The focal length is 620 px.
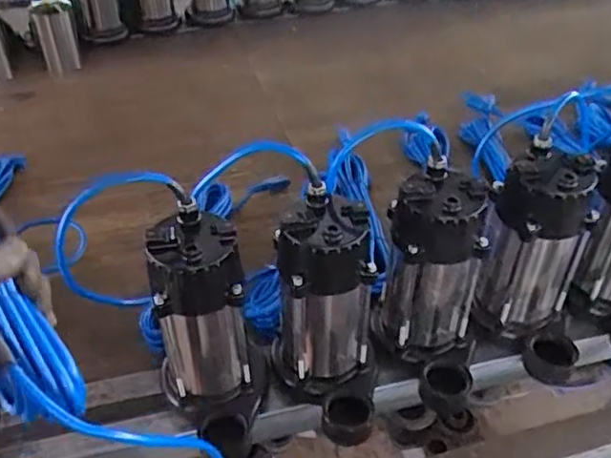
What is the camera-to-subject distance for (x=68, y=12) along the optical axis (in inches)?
51.69

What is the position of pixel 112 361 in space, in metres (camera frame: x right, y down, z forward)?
(-0.244, 0.167, 0.769)

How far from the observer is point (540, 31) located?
1.367 m

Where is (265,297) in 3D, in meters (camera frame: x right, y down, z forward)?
(-0.052, 0.089, 0.812)

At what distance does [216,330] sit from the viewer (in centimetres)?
61.5

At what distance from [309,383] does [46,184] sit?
0.607m

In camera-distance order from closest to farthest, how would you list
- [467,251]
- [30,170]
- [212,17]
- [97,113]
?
[467,251], [30,170], [97,113], [212,17]

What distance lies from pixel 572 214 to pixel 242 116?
780mm

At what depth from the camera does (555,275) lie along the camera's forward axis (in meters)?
0.758

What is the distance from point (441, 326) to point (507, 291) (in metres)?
0.096

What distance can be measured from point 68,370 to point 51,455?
0.980 ft

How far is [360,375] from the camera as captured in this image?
715 mm

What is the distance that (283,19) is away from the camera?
1.578 metres

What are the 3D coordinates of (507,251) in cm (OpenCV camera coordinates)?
(24.4, 2.7, 76.8)

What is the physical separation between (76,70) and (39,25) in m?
0.134

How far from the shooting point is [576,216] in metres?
0.672

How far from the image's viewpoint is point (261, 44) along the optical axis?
1.487 meters

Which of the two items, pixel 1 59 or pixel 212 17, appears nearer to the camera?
pixel 1 59

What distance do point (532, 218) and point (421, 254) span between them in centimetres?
13.3

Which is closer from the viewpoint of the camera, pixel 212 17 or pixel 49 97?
pixel 49 97

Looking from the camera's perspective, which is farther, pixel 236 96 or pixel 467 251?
pixel 236 96

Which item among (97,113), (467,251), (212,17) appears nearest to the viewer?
(467,251)

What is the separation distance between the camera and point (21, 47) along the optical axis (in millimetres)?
1398
